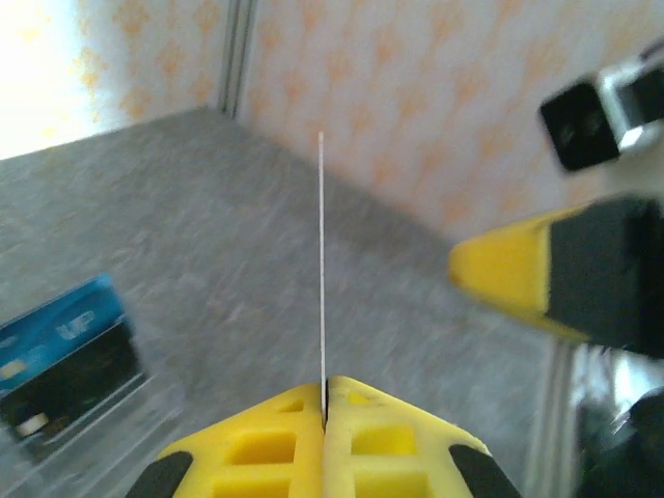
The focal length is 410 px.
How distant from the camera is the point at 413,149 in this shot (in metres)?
0.68

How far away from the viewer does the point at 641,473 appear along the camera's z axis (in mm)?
347

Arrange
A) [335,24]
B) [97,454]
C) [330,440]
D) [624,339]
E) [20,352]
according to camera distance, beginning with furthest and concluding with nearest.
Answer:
1. [335,24]
2. [97,454]
3. [20,352]
4. [624,339]
5. [330,440]

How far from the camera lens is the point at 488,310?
0.57 metres

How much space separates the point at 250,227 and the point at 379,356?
242 millimetres

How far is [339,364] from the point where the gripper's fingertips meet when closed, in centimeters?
34.8

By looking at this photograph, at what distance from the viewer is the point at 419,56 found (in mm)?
610

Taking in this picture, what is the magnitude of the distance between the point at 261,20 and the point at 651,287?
0.73 m

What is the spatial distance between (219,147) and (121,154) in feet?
0.50

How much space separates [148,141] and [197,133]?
0.296 feet

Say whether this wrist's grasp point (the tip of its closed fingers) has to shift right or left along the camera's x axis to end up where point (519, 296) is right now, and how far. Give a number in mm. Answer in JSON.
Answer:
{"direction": "right", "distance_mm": 73}

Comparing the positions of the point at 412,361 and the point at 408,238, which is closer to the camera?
the point at 412,361

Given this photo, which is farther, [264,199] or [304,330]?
[264,199]

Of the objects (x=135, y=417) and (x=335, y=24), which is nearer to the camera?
(x=135, y=417)

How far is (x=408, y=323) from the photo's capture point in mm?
504

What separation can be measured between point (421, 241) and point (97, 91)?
1.744ft

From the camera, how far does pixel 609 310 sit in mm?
156

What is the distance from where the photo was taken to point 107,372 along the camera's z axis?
0.28 metres

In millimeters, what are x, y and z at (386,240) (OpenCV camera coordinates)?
(91, -15, 624)

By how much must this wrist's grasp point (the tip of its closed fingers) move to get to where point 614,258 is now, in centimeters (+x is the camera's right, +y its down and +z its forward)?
(11.0, -3.1, 6.3)

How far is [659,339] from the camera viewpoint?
0.516 ft

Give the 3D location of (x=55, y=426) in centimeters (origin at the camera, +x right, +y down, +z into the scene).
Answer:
(-17.3, 11.3, 25.7)

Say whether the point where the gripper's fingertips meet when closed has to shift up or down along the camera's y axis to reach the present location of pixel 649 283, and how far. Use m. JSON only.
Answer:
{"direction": "up", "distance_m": 0.021}

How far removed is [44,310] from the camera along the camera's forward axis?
0.845ft

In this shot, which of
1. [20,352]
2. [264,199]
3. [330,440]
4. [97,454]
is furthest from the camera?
[264,199]

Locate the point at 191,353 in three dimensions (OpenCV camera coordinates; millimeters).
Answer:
(-130, 99, 391)

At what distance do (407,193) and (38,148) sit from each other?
0.56m
